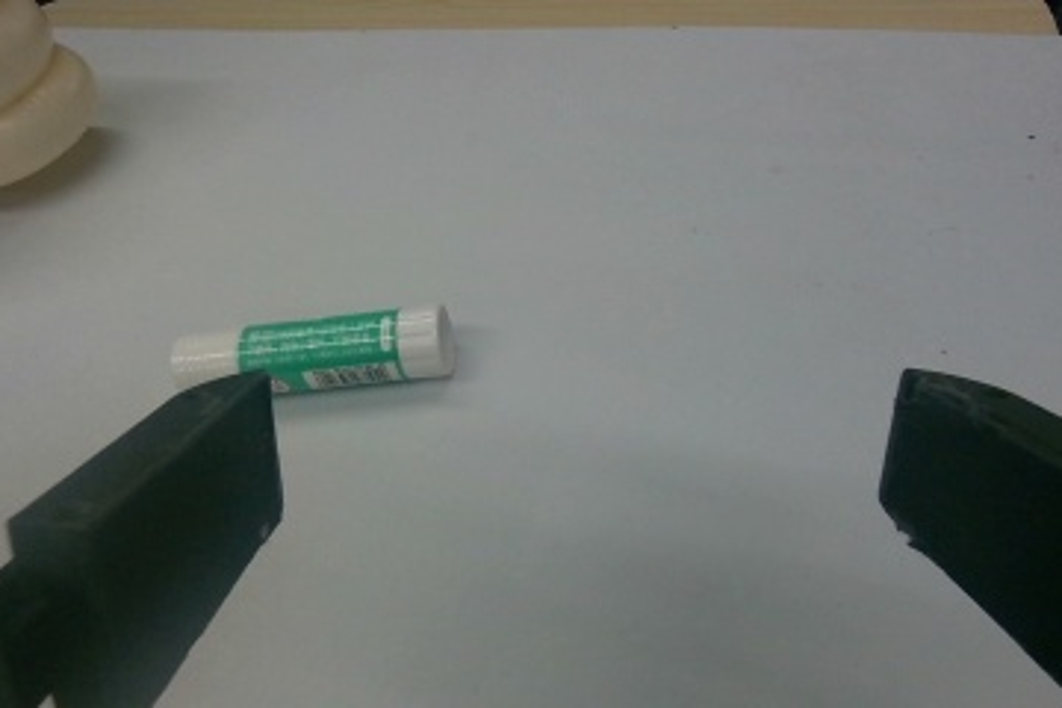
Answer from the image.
The white ribbed cap seen at 426,331 has a width of 2 cm.
The distance from the camera to the white ribbed cap seen at 426,331 is 21 cm.
The distance between the lens and the green glue stick is 21 cm.
